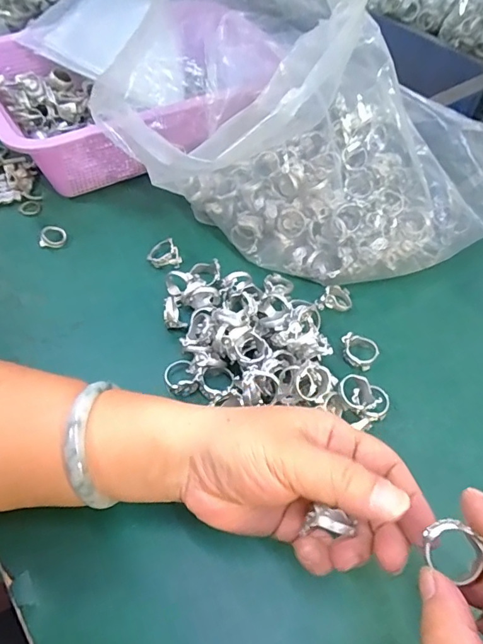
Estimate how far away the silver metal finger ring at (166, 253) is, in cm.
40.7
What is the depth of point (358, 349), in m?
0.340
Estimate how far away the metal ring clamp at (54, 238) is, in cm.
41.9
